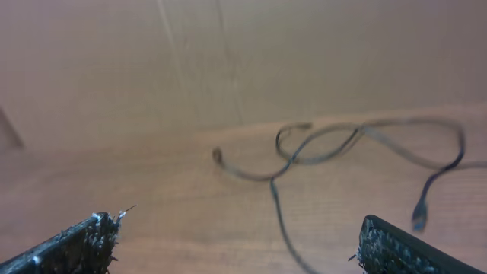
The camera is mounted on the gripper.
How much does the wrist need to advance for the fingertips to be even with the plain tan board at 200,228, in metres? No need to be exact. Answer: 0.20 m
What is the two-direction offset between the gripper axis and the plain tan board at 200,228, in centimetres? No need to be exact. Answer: left: 6 cm, then down: 20 cm
